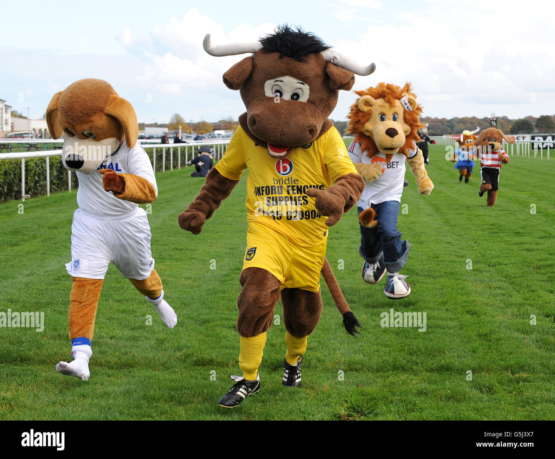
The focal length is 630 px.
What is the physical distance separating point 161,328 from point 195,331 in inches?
13.8

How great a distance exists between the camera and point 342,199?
12.9ft

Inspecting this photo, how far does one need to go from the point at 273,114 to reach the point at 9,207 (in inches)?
422

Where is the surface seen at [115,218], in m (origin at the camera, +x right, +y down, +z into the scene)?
(-1.26, -0.08, 4.87)

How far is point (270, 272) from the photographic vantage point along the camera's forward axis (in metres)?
4.08

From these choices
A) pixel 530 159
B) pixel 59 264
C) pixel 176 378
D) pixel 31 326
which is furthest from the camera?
pixel 530 159

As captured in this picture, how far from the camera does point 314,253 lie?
436cm

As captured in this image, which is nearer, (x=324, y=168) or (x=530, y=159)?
(x=324, y=168)

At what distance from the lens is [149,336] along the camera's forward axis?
5.75 metres

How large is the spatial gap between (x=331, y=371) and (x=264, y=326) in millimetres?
1077

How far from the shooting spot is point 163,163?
24766mm

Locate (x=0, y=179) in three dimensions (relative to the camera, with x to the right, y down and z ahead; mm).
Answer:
(-6042, -1098, 13664)

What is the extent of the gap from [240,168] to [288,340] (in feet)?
4.35

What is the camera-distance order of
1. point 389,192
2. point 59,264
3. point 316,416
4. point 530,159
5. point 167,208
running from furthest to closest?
point 530,159, point 167,208, point 59,264, point 389,192, point 316,416

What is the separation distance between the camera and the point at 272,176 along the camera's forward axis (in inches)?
169

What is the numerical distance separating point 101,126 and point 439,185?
1778cm

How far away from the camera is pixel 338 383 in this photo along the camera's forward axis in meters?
4.64

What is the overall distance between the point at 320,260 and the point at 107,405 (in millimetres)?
1729

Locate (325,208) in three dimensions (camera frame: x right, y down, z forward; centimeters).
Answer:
(30, -13, 386)

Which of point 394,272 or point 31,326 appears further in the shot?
point 394,272

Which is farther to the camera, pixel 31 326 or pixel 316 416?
pixel 31 326

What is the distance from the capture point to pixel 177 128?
77000 mm

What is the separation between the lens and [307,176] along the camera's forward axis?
430 centimetres
